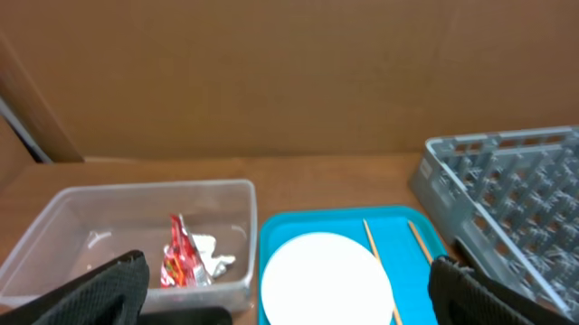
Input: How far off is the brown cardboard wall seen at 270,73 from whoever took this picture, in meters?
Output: 0.567 m
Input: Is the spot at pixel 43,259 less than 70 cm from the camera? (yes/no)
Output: yes
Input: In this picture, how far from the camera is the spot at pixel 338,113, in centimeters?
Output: 62.9 cm
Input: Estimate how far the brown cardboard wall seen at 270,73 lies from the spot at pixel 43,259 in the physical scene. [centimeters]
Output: 47.2 cm
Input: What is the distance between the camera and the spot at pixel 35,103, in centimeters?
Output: 61.8 cm
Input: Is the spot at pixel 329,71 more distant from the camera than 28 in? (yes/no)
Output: no
